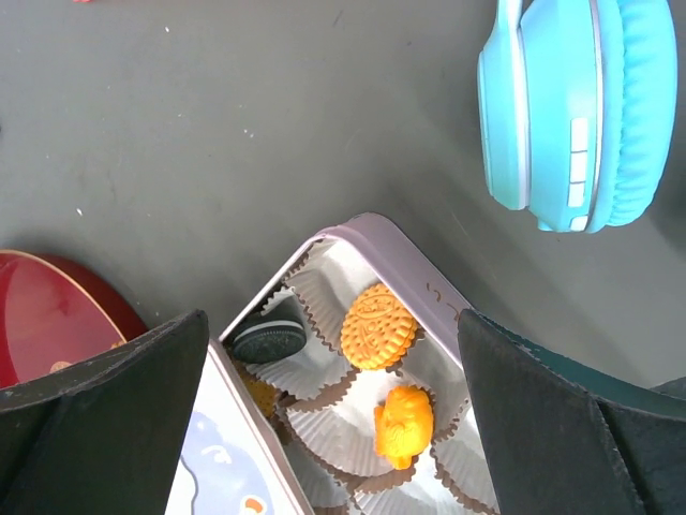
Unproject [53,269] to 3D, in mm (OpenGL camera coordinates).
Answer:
(-259, -8, -371)

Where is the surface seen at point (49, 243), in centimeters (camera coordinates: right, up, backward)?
(-26.1, 1.6, -37.0)

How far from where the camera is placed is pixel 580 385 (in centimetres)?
8.2

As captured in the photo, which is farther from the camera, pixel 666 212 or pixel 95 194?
pixel 95 194

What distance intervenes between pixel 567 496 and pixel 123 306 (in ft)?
1.121

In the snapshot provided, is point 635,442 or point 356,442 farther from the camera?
point 356,442

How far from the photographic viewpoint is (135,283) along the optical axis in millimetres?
338

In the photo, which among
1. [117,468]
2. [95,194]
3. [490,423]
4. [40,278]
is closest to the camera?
[117,468]

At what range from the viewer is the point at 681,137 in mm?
177

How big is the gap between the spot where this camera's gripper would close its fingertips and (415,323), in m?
0.078

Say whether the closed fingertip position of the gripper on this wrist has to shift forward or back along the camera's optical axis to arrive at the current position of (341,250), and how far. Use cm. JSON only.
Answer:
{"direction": "forward", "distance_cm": 9.3}

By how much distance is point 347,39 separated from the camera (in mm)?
222

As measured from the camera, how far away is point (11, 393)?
7.8cm

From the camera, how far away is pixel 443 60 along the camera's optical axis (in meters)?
0.206

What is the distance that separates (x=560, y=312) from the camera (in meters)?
0.214

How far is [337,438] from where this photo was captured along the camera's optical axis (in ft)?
0.857

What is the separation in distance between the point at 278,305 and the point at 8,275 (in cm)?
32.3

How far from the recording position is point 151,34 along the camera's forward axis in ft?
0.889

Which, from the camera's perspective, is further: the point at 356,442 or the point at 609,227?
the point at 356,442

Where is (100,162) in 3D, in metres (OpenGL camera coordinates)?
(-0.186, 0.075, -0.319)

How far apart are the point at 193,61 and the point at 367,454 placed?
268mm

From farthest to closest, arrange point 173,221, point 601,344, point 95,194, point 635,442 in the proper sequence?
point 95,194 → point 173,221 → point 601,344 → point 635,442

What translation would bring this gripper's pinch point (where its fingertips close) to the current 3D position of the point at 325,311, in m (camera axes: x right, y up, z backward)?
(-0.006, -0.009, -0.092)

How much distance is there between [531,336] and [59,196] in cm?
37.3

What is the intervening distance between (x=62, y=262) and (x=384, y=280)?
0.988ft

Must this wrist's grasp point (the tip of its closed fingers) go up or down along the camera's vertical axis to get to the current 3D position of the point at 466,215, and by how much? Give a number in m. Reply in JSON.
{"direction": "up", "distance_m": 0.044}

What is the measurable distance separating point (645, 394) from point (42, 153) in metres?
0.421
